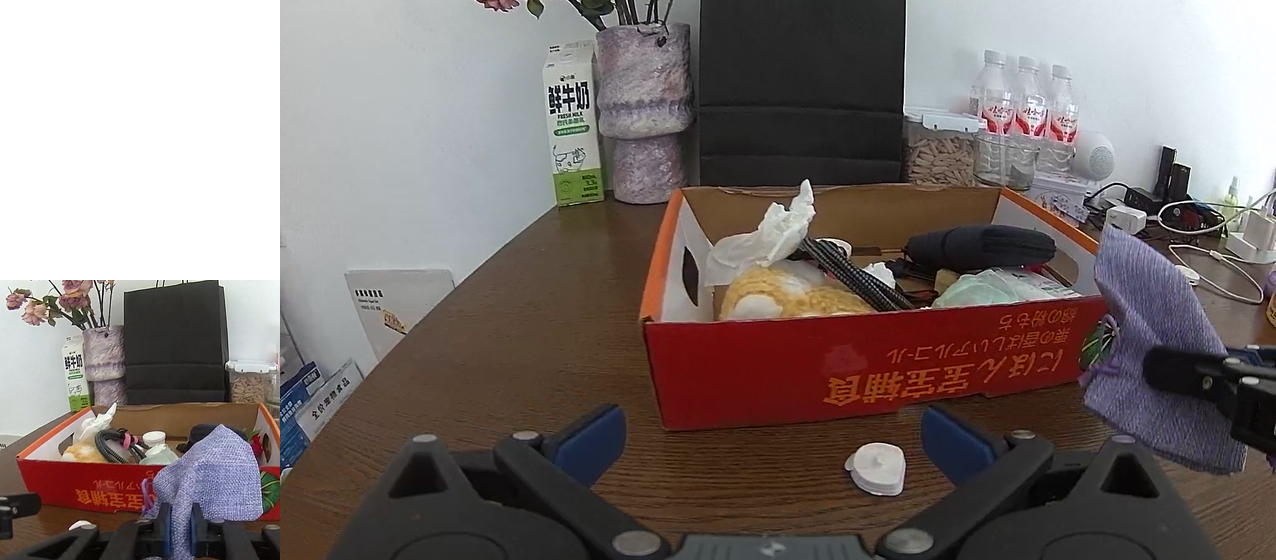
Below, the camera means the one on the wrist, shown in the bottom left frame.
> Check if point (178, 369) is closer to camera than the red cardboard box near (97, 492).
No.
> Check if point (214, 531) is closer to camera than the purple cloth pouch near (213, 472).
Yes.
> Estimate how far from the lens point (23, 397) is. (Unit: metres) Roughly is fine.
1.04 metres.
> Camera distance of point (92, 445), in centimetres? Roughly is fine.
35 centimetres.
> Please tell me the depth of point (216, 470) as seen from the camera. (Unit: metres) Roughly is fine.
0.14 metres.
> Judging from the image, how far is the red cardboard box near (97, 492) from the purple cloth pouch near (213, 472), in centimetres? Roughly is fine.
17 centimetres.
